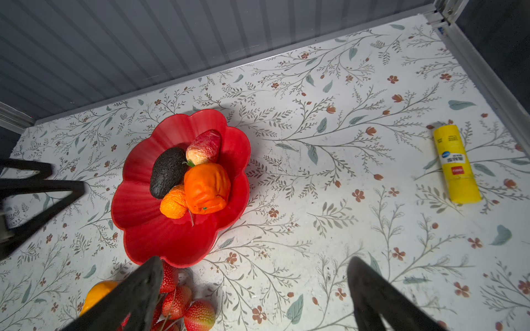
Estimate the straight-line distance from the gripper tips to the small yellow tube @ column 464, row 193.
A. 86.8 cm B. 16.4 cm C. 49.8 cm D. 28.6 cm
D. 28.6 cm
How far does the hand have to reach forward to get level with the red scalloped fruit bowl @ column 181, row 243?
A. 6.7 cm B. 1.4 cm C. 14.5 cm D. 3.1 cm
C. 14.5 cm
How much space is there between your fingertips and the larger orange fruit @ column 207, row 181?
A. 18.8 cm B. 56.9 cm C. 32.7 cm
A. 18.8 cm
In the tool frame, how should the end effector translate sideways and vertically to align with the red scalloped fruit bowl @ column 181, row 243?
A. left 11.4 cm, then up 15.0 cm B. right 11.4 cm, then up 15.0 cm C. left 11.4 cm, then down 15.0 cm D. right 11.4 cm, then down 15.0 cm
C. left 11.4 cm, then down 15.0 cm
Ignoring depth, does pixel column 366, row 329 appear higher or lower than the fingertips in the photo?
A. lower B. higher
A. lower
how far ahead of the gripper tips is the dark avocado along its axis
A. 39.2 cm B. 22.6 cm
B. 22.6 cm
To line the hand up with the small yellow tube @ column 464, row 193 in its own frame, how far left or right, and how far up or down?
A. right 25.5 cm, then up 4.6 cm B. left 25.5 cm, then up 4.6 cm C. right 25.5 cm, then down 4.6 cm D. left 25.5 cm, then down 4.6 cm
C. right 25.5 cm, then down 4.6 cm
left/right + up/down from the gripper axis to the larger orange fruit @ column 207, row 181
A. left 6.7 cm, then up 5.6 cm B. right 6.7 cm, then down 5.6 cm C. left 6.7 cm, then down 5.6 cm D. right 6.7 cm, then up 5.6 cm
C. left 6.7 cm, then down 5.6 cm
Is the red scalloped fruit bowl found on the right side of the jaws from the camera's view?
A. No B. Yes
A. No
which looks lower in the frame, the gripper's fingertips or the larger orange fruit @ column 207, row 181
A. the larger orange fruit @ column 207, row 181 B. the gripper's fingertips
B. the gripper's fingertips
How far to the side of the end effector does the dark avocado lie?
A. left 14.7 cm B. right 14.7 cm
A. left 14.7 cm
